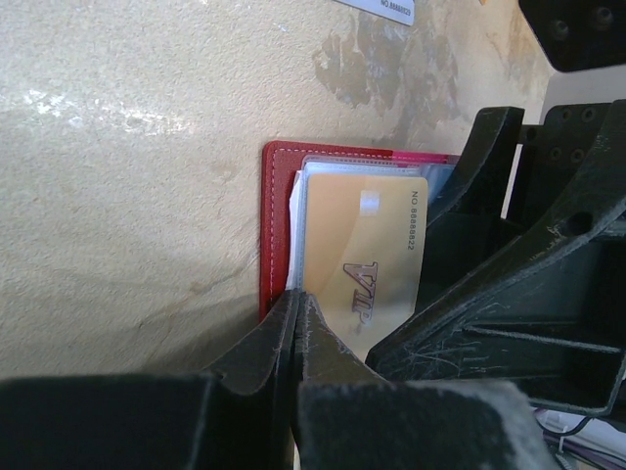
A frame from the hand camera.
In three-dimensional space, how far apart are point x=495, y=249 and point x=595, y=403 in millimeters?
About 71mm.
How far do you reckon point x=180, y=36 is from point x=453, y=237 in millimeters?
About 129mm.
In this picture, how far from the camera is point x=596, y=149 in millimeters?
About 117mm.
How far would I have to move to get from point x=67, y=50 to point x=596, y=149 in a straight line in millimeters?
About 149mm.
